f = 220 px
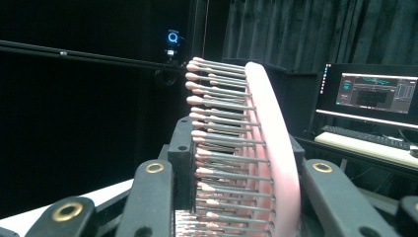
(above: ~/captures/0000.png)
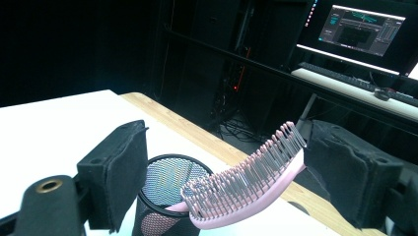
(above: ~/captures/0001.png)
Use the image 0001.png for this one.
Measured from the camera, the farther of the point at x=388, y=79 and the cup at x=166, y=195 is the point at x=388, y=79.
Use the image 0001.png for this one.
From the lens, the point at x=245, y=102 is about 6.7 feet away.
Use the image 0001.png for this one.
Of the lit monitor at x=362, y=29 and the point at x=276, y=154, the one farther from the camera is the lit monitor at x=362, y=29.
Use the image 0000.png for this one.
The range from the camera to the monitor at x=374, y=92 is 4.3 feet.
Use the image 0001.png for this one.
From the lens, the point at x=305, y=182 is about 5.2 feet away.
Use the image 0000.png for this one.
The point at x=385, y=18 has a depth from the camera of 5.2 feet.
